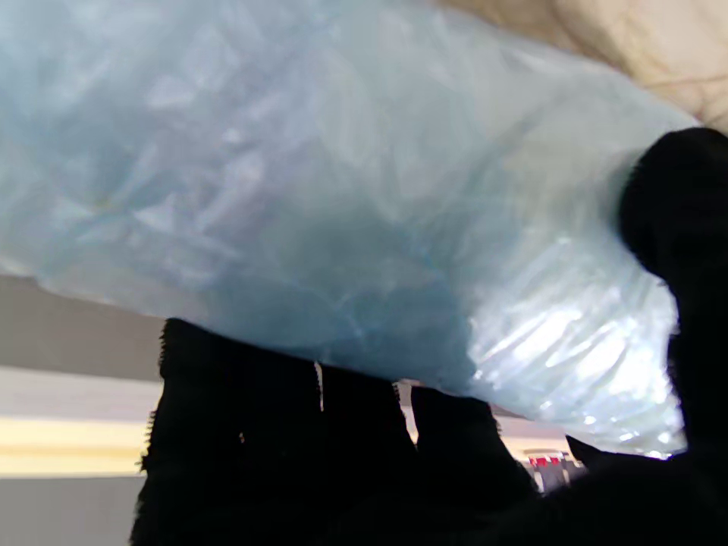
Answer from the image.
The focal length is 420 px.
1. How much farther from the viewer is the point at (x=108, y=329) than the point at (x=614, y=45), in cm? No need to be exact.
about 26 centimeters
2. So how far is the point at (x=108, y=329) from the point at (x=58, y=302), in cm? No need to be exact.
about 4 centimeters
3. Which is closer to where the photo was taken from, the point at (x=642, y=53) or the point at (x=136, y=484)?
the point at (x=642, y=53)
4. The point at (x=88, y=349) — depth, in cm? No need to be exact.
about 34 centimeters
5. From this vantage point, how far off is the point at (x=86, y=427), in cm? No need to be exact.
about 32 centimeters
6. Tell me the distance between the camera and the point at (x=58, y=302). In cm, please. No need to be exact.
about 34 centimeters
